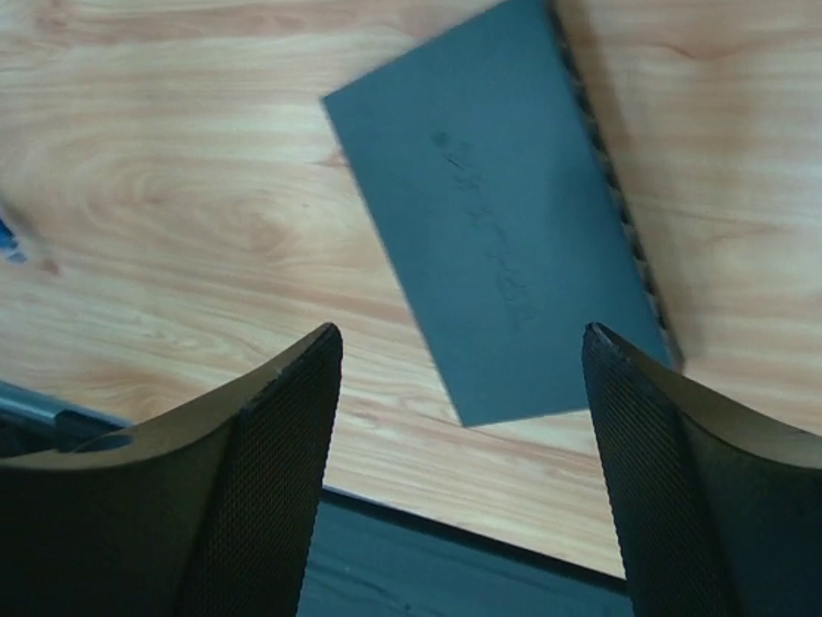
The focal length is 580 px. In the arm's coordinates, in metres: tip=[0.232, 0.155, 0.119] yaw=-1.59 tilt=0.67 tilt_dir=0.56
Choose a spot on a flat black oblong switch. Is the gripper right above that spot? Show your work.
Flat black oblong switch: pixel (496, 210)
Spot straight below the gripper: (546, 252)
Error right in the picture ~ -0.020 m
Error up in the picture ~ 0.014 m
Picture right, in the arm's axes = (cos(yaw), sin(yaw)) = (cos(-1.59), sin(-1.59)) = (-0.019, -1.000)
Picture up, in the arm's axes = (-sin(yaw), cos(yaw)) = (1.000, -0.019)
Move = error right * picture right + error up * picture up = -0.020 * (-0.019, -1.000) + 0.014 * (1.000, -0.019) = (0.014, 0.020) m
Goal = tip + move = (0.232, 0.155) + (0.014, 0.020) = (0.246, 0.175) m
Distance to move = sqrt(0.014**2 + 0.020**2) = 0.024 m
Lined up (within 0.02 m)? 0.024 >= 0.02, so no
